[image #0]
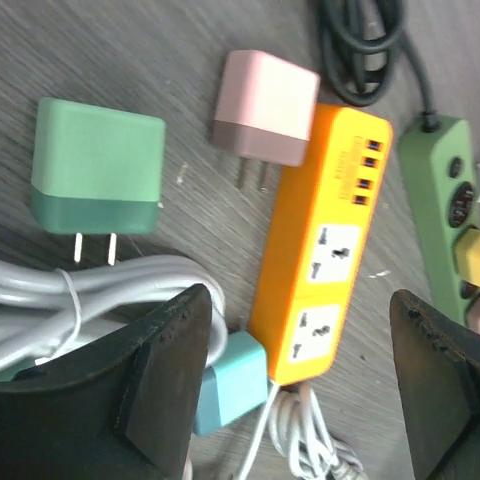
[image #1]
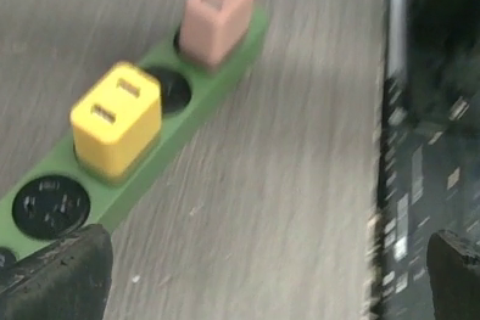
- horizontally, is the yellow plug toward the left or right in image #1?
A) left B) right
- A
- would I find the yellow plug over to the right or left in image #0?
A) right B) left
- A
